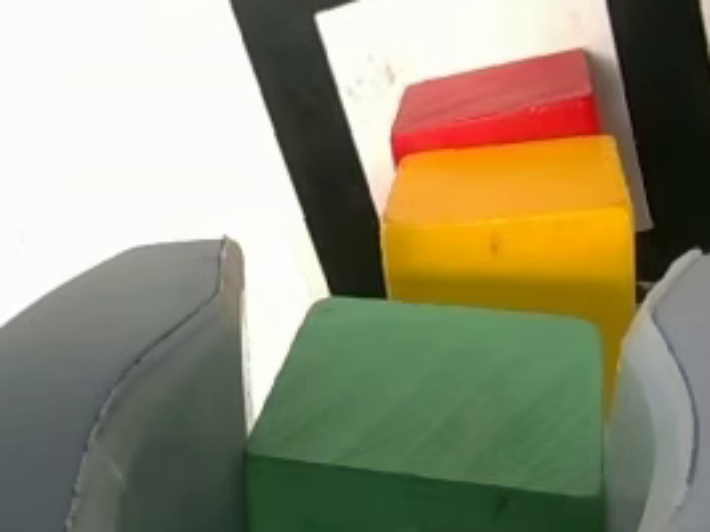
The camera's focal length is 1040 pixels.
Q1. How distant is the red cube @ column 490, row 102 from the green cube @ column 429, row 482?
A1. roughly 116 mm

Q2. Can you tell me whether the red cube @ column 490, row 102 or the green cube @ column 429, row 482 is closer to the camera?
A2. the green cube

Q3. Range to the yellow cube @ column 506, row 230?
A3. roughly 172 mm

Q4. Pixel column 386, row 490 vs pixel column 355, row 238, which is nearer the lens?
A4. pixel column 386, row 490

Q5. Which is the more distant of pixel column 6, row 1 and pixel column 259, row 514?
A5. pixel column 6, row 1

Q6. Pixel column 376, row 275 — depth?
A6. roughly 268 mm

Q7. What's the spatial distance between the yellow cube @ column 506, row 230 and pixel column 288, row 123?
A7. roughly 97 mm

Q8. What depth would a depth sensor at the camera report for pixel column 288, row 123?
A8. roughly 255 mm

